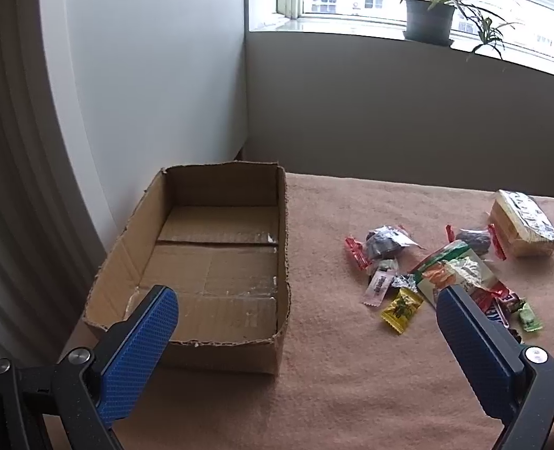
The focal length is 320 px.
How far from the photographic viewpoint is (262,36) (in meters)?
0.742

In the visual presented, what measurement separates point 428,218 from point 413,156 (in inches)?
20.89

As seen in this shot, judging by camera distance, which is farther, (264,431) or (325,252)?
(325,252)

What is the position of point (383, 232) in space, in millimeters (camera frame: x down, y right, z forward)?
(9, 121, 353)

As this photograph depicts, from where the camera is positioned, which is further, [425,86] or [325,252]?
[425,86]

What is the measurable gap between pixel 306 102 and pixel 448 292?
82.0cm

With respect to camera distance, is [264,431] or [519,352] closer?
[519,352]

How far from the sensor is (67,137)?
10.18 inches

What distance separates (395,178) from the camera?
0.921m

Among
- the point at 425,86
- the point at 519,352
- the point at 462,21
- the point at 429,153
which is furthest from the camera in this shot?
the point at 462,21

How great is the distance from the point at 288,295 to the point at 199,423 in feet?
0.423

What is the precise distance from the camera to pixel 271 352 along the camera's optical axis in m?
0.219

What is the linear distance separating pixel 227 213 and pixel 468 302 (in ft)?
1.188

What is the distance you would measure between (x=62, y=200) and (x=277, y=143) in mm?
701

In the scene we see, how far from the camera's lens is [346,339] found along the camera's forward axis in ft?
0.899

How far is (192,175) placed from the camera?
416mm

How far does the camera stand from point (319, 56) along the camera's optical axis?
29.57 inches

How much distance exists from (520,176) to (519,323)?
820 millimetres

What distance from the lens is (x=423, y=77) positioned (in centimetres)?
72.3

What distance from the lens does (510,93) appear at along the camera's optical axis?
2.229 feet

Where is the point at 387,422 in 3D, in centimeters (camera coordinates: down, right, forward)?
(15.8, 8.1, 20.9)

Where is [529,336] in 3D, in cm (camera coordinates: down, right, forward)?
(12.4, 25.4, 24.3)

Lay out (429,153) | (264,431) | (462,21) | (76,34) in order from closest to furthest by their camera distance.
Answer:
(264,431) < (76,34) < (429,153) < (462,21)
